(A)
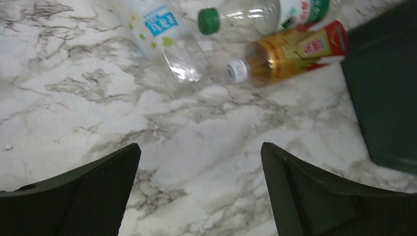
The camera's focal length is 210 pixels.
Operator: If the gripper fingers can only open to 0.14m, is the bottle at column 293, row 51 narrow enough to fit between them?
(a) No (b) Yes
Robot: b
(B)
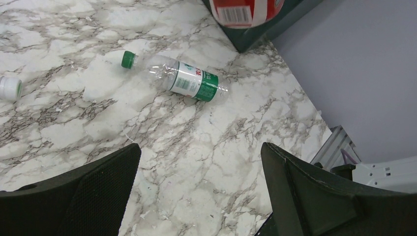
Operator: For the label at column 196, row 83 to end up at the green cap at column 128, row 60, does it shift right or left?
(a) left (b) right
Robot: a
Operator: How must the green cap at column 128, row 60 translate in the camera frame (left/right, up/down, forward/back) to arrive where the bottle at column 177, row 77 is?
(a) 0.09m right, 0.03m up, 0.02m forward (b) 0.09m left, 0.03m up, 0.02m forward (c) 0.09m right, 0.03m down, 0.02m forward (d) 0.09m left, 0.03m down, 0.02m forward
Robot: c
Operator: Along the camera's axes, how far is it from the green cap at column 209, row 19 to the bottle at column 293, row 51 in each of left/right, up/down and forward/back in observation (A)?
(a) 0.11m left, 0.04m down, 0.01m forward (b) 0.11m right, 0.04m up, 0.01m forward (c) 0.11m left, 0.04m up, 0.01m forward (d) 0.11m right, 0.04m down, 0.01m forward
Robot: d
